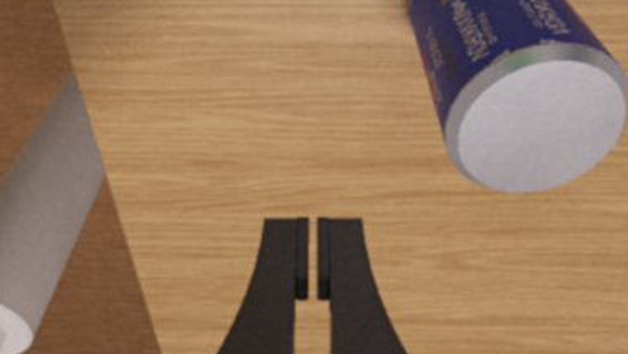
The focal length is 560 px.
Operator: Say whether pixel 531,136 sits closer to the lens than pixel 113,339 does.
Robot: Yes.
Operator: Say whether pixel 88,235 sits closer to the lens than the can located at 513,66 does.
Robot: No.
Operator: Say whether pixel 167,10 sits closer to the lens than pixel 333,171 does.
Robot: Yes.
Operator: Say whether pixel 532,37 sits closer to the lens than pixel 276,12 does.
Robot: Yes.
